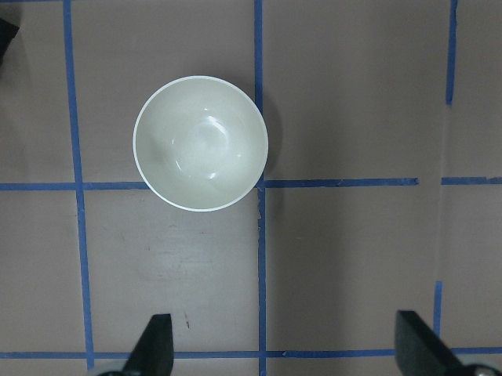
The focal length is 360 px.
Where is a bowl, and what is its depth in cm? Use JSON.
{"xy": [201, 139], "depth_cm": 46.9}
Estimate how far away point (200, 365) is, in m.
0.511
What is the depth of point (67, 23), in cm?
45.6
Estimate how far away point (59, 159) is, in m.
0.477
